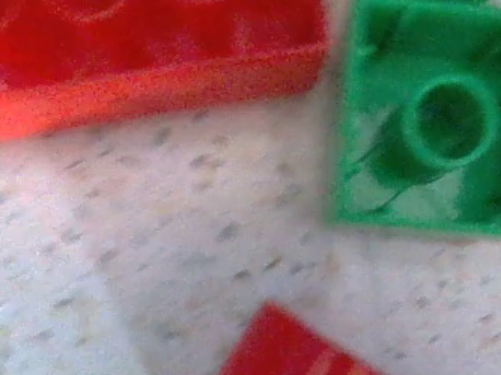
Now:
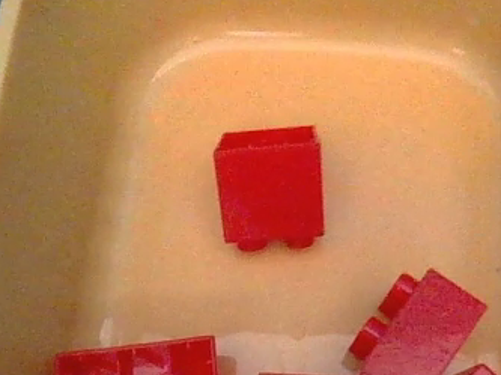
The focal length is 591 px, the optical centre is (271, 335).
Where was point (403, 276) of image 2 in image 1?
out of view
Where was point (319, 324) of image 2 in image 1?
out of view
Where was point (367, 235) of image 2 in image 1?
out of view
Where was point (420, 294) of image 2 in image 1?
out of view
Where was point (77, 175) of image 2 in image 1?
out of view
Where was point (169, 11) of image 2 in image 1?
out of view
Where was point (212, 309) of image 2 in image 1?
out of view
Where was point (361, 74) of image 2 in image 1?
out of view
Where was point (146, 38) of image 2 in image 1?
out of view
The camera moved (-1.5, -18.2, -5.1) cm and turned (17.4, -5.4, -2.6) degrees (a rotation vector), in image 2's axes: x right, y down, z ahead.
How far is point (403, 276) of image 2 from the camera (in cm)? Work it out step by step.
In image 1: out of view, so can't triangulate
Depth ≈ 16.6 cm
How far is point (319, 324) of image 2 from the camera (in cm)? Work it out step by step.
In image 1: out of view, so can't triangulate
Depth ≈ 19.1 cm
